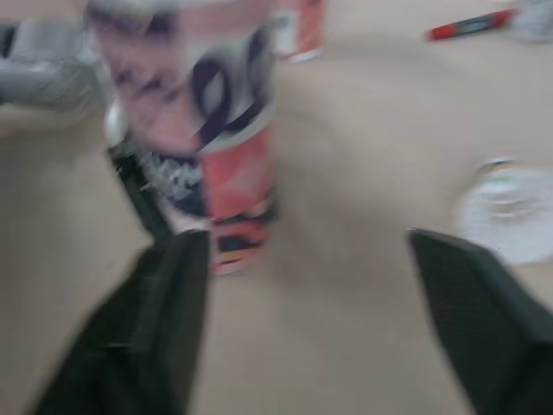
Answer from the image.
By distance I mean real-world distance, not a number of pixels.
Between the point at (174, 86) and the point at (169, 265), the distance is 0.076 m.
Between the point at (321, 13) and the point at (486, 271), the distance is 0.360 m.
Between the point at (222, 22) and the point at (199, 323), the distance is 0.091 m.
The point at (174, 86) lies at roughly 0.120 m from the camera.
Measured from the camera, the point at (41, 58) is 0.243 m away.
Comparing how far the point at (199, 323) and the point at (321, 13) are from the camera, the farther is the point at (321, 13).
